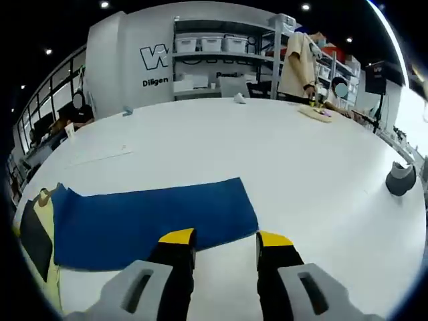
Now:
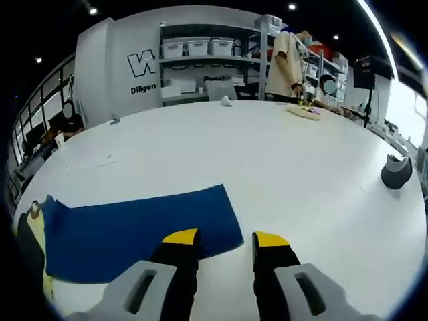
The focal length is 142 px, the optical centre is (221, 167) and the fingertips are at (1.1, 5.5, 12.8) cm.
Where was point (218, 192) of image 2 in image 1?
[235, 184]
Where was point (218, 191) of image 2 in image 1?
[235, 183]
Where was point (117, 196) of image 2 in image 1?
[131, 186]
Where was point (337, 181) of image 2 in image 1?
[344, 183]
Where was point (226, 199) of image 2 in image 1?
[243, 191]
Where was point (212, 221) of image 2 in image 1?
[224, 212]
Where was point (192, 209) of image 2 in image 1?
[207, 200]
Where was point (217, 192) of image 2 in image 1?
[233, 184]
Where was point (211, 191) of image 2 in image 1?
[228, 183]
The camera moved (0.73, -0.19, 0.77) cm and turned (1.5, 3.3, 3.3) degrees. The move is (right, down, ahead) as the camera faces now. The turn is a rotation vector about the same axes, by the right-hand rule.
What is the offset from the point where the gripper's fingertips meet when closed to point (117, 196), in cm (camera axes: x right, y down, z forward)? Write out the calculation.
Match in image 1: (131, 186)
Lens distortion: too large to triangulate
Depth by eye ≈ 17.5 cm
Right of the camera ≈ -16.4 cm
Down from the camera ≈ 4.6 cm
Offset = (right, down, depth) - fingertips = (-16.4, 4.6, 17.5) - (1.1, 5.5, 12.8) = (-17.5, -0.9, 4.7) cm
Between the fingers? no
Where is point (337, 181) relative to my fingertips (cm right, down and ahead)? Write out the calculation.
Match in image 1: (344, 183)
Lens distortion: too large to triangulate
Depth by eye ≈ 19.8 cm
Right of the camera ≈ 21.5 cm
Down from the camera ≈ 2.6 cm
Offset = (right, down, depth) - fingertips = (21.5, 2.6, 19.8) - (1.1, 5.5, 12.8) = (20.4, -2.9, 7.0) cm
Between the fingers? no
